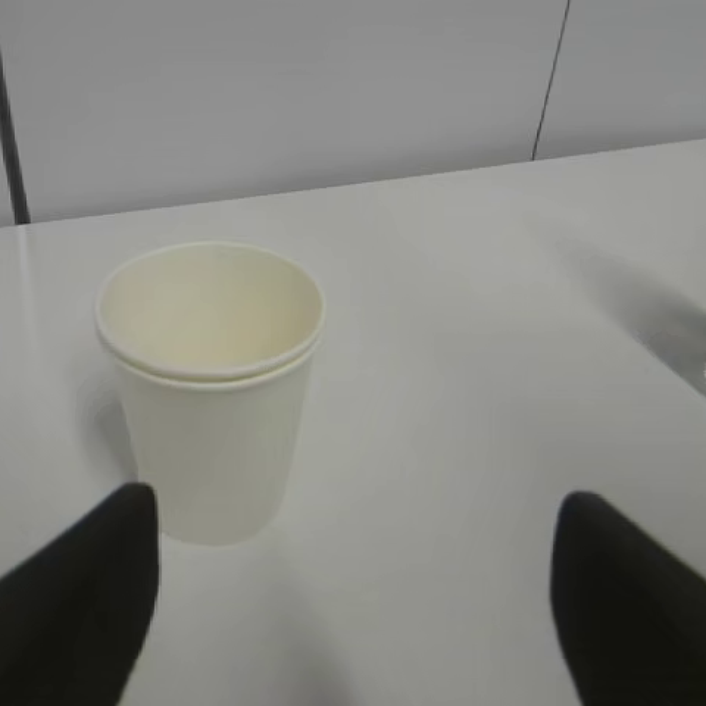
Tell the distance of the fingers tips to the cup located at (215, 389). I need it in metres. 0.09 m
